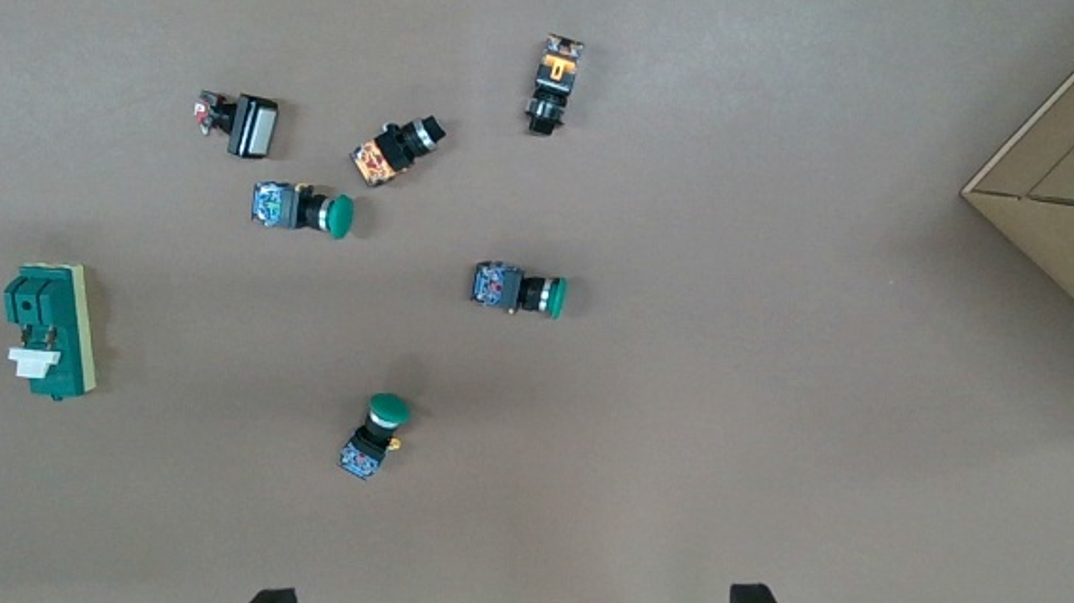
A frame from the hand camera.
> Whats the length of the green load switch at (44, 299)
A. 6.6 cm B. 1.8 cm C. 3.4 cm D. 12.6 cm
D
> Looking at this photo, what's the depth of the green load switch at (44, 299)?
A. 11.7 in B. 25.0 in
B
